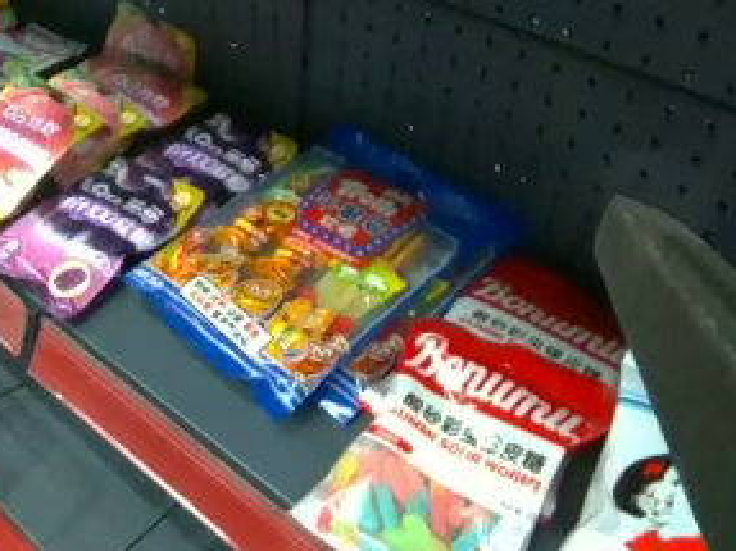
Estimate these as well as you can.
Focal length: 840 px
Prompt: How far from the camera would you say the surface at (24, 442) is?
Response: 97.2 centimeters

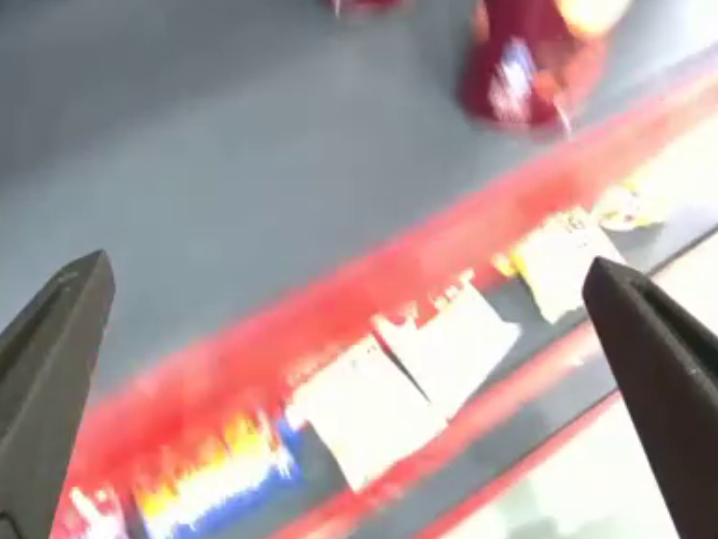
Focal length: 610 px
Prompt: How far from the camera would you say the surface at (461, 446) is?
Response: 69.2 centimeters

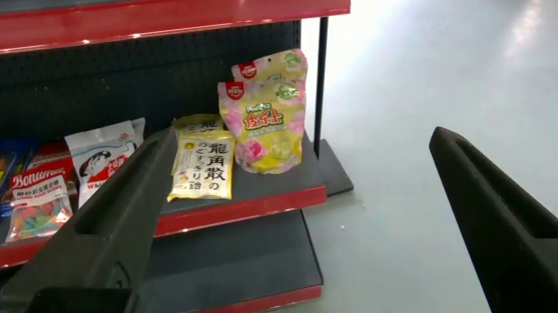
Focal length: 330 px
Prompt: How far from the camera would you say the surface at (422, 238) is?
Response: 119.8 centimeters

